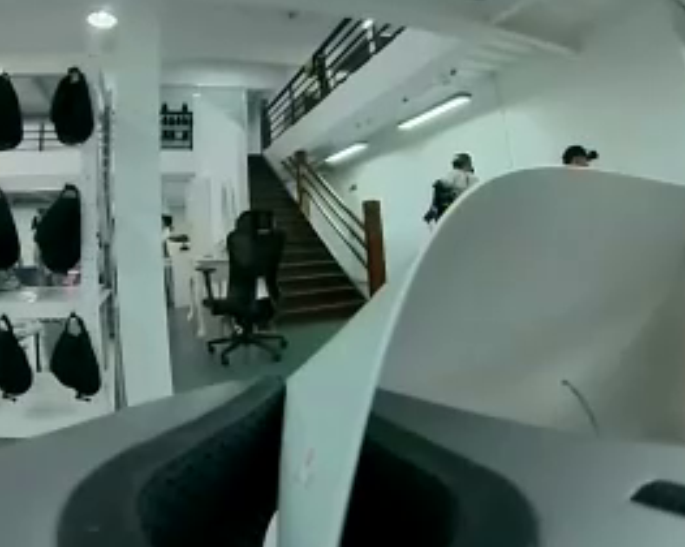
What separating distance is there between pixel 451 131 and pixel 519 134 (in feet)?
3.149

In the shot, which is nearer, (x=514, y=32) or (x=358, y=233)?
(x=514, y=32)

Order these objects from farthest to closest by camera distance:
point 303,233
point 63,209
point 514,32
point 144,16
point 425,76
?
point 303,233
point 425,76
point 514,32
point 144,16
point 63,209

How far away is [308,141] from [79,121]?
14.392 feet

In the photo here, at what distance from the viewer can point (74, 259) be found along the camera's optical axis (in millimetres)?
1083

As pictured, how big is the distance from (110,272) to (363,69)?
351.3cm

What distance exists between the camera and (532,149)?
375.6 centimetres

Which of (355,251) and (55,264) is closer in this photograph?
(55,264)

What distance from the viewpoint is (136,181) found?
5.159 feet

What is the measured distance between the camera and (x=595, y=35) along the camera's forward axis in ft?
9.466

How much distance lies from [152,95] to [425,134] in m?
4.049

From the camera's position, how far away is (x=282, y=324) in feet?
13.278

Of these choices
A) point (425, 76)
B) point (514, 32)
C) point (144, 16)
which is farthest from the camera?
point (425, 76)

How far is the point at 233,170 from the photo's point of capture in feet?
12.138

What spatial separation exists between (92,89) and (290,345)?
2633 mm

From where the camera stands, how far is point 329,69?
4882mm

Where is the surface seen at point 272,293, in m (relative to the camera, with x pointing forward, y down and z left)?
(2.949, 0.155, 0.521)

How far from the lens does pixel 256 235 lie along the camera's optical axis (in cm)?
278.5

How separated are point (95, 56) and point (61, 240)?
26.23 inches

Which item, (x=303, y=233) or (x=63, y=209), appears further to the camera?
(x=303, y=233)

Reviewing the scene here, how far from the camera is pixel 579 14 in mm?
2709

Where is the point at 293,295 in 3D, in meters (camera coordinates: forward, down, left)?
(4.433, 0.256, 0.547)

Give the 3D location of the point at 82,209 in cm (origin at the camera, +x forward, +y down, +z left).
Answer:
(109.0, -18.2, 83.9)
